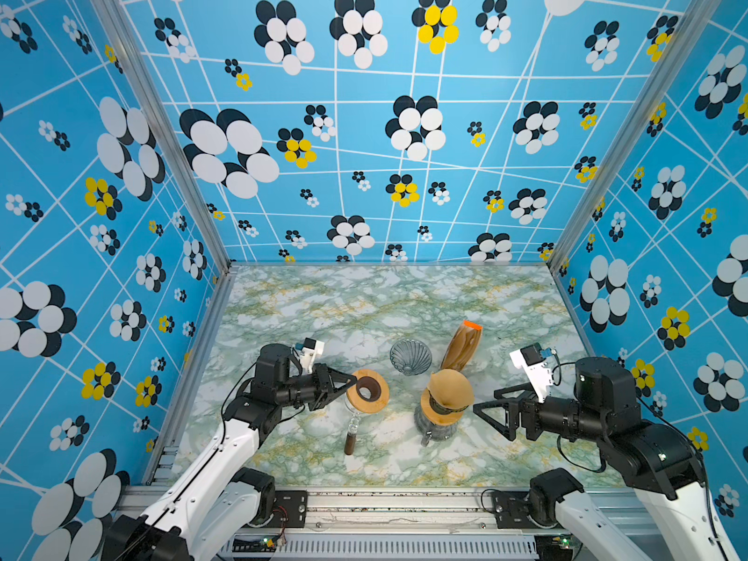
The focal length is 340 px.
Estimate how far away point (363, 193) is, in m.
1.06
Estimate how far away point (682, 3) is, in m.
0.70
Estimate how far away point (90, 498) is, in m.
0.69
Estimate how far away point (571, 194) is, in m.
1.05
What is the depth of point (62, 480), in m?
0.63
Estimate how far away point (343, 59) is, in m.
0.79
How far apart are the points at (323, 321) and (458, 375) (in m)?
0.47
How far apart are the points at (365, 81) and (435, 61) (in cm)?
16.8
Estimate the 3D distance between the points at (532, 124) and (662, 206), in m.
0.37
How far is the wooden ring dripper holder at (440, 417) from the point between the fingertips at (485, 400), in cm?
16.8
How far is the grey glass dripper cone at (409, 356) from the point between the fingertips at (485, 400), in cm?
32.8
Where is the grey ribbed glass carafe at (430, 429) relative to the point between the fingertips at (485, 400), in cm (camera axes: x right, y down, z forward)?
-7.5, 11.3, 14.9
